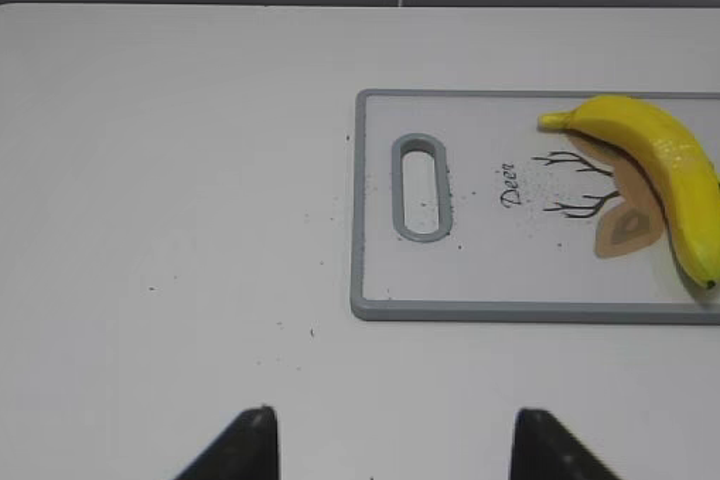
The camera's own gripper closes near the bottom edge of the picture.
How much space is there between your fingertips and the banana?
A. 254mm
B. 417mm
B.

